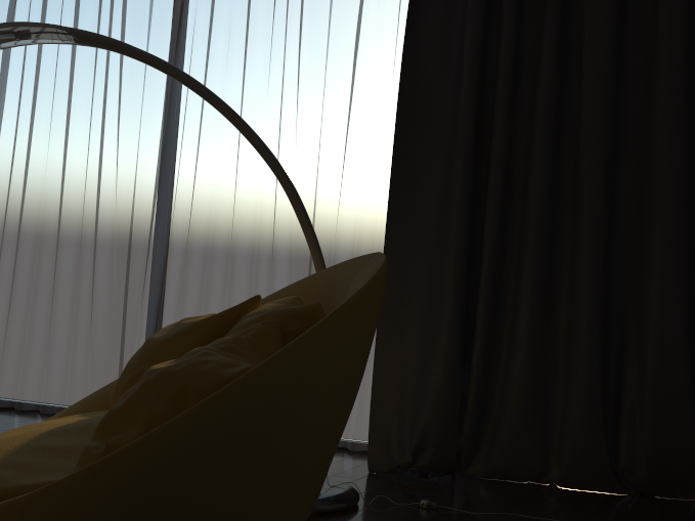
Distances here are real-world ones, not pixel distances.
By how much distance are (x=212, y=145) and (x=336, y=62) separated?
84 cm

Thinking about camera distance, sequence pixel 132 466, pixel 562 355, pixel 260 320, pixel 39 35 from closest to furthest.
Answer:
pixel 132 466 < pixel 260 320 < pixel 39 35 < pixel 562 355

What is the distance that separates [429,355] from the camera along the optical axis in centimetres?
416

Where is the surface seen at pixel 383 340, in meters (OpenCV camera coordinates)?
(0.17, 0.37, 4.27)

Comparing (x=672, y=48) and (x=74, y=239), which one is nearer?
(x=672, y=48)

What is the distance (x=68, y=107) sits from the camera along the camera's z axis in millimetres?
5437

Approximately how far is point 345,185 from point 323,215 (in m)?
0.21

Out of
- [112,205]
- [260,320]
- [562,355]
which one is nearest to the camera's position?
[260,320]

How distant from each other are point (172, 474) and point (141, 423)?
0.79 ft

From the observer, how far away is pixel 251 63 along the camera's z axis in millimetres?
4997

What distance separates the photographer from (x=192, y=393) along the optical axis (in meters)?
2.19

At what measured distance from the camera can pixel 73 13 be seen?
555 centimetres

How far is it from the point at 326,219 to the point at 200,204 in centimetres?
73

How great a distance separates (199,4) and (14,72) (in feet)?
4.07

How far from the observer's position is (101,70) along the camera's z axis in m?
5.42

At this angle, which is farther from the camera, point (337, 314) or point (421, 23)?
point (421, 23)

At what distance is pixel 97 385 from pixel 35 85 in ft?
5.74

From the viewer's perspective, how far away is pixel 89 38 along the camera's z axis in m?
3.60

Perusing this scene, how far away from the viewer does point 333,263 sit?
4.75 m

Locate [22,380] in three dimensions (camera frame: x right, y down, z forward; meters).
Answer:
(-1.80, 0.67, 5.52)

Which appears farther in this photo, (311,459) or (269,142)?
(269,142)

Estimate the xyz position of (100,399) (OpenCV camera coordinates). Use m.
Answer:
(-0.84, 0.48, 3.32)

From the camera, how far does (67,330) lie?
5.46 m
